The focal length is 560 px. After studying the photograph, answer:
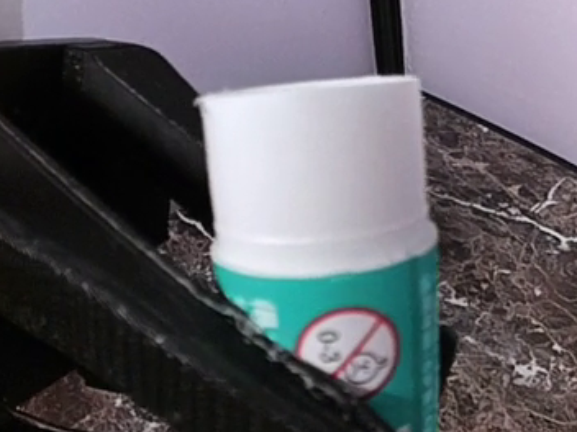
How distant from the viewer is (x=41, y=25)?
1.602 feet

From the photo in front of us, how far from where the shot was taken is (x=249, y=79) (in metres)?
0.655

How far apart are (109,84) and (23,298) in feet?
0.180

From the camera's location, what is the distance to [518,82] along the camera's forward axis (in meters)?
0.600

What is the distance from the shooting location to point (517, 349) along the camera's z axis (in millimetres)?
415

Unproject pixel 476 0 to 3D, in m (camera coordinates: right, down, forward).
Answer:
(0.213, -0.254, 0.597)

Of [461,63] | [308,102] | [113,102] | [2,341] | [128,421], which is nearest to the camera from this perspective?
[308,102]

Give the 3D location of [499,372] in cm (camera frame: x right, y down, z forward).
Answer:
(16.2, 12.2, 40.3)

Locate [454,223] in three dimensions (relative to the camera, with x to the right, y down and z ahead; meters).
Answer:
(0.163, 0.007, 0.535)

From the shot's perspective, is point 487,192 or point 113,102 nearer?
point 113,102

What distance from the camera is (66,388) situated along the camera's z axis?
1.533 feet

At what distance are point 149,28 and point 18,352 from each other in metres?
0.534

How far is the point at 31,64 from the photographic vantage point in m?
0.088

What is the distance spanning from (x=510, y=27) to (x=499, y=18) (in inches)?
0.69

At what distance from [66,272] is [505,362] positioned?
42.2 centimetres

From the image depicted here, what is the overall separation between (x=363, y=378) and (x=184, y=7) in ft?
1.898

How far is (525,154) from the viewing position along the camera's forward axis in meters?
0.595

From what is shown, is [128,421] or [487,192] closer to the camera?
[128,421]

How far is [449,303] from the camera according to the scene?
1.520 feet

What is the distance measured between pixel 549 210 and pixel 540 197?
2.2 cm

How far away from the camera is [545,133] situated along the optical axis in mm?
600

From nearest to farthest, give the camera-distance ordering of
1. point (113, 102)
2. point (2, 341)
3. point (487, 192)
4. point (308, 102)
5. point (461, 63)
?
point (308, 102) < point (2, 341) < point (113, 102) < point (487, 192) < point (461, 63)

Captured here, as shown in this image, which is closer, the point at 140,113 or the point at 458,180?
the point at 140,113
